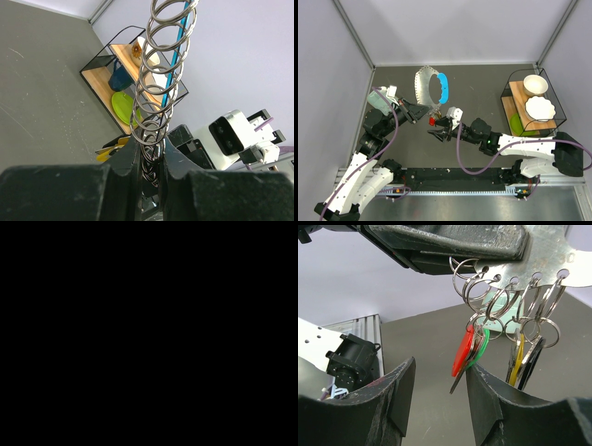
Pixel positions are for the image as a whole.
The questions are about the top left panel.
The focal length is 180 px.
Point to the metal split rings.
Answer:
(156, 92)

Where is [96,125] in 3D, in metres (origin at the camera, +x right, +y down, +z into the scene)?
(-0.172, 0.048, 0.587)

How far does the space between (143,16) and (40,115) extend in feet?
2.093

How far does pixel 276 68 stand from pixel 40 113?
2.665ft

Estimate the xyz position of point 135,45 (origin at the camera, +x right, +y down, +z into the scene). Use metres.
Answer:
(-0.047, -0.217, 0.601)

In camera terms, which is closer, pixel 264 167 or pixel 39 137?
pixel 39 137

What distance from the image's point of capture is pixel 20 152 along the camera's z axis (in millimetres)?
381

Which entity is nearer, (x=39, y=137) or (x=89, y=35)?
(x=39, y=137)

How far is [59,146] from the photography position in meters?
0.455

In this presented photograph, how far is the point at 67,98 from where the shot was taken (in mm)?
550

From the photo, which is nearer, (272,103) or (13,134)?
(13,134)

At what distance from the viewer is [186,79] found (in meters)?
0.829

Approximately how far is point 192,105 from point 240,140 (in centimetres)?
68.2

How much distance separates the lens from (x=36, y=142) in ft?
1.368

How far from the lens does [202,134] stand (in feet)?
0.738

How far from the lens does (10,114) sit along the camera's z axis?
1.320 ft

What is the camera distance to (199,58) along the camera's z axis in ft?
2.561

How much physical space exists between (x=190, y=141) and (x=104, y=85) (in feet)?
1.794
